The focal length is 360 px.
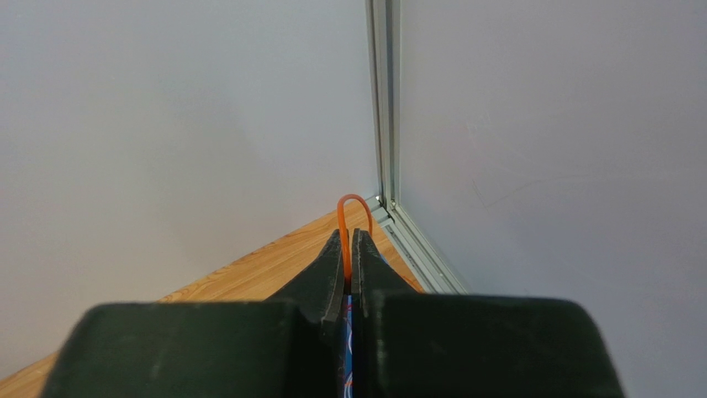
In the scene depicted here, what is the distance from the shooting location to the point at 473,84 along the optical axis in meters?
0.35

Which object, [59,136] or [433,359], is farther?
[59,136]

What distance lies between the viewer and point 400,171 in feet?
2.07

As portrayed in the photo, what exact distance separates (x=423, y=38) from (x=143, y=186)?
0.38 meters

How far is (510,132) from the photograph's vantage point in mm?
330

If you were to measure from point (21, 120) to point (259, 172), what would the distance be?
0.862ft

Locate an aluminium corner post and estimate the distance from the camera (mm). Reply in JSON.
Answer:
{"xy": [383, 124], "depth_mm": 546}

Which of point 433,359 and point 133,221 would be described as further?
point 133,221

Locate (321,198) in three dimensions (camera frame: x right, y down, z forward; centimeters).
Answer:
(-4.9, 0.1, 63.9)

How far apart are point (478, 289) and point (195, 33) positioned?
1.681 feet

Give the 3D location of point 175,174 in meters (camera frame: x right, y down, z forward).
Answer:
(-0.220, -0.030, 0.452)

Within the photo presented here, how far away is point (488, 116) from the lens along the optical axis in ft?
1.14

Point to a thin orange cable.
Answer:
[346,249]

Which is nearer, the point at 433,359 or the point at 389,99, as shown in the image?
the point at 433,359

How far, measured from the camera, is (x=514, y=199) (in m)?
0.37

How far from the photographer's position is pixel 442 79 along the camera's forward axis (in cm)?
39.0

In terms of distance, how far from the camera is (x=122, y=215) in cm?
45.8

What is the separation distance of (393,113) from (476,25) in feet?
0.74

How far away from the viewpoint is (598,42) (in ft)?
0.72
